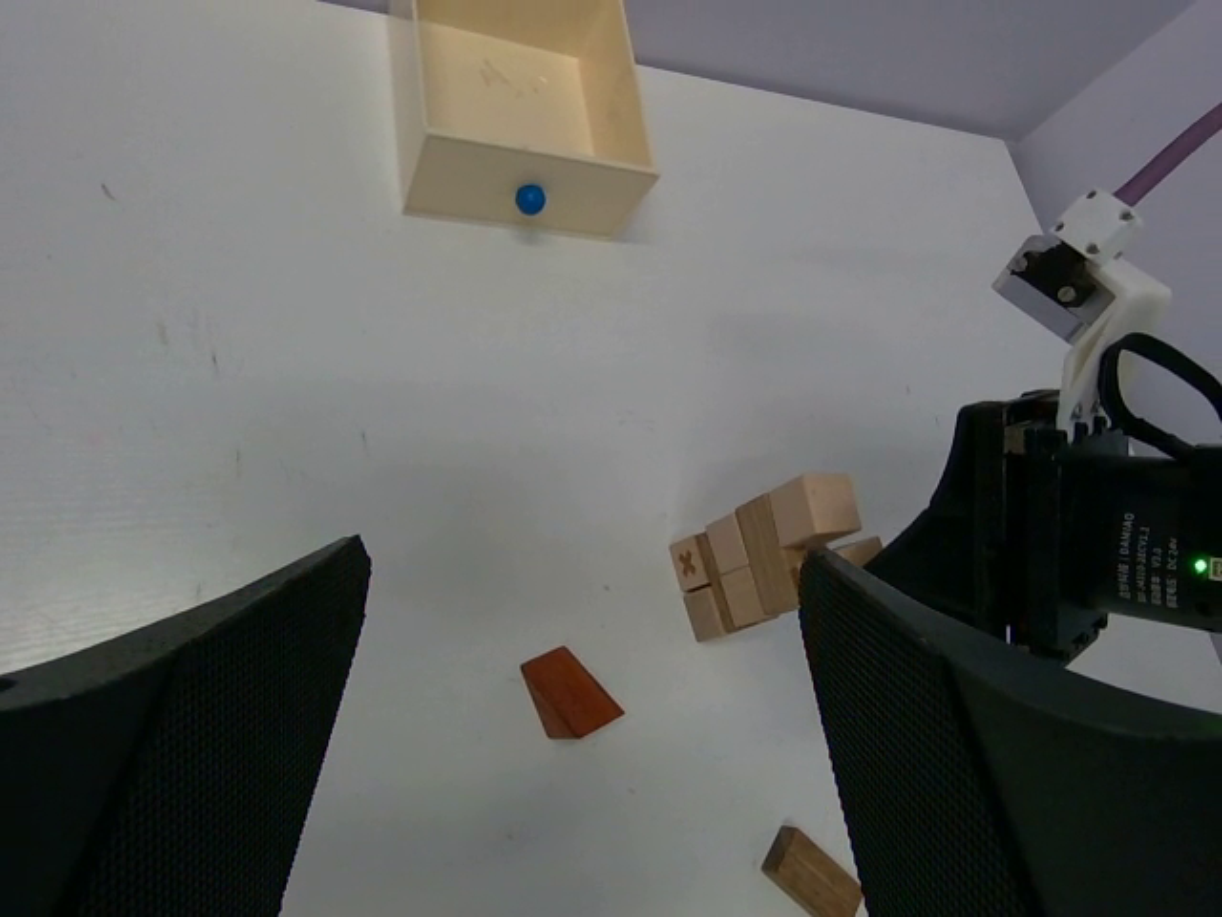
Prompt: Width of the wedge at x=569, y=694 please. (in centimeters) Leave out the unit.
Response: 3.3

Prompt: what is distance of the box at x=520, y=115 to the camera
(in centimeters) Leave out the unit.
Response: 53.0

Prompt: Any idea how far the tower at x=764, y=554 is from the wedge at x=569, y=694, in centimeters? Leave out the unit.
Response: 12.6

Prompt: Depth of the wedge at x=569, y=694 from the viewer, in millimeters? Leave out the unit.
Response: 392

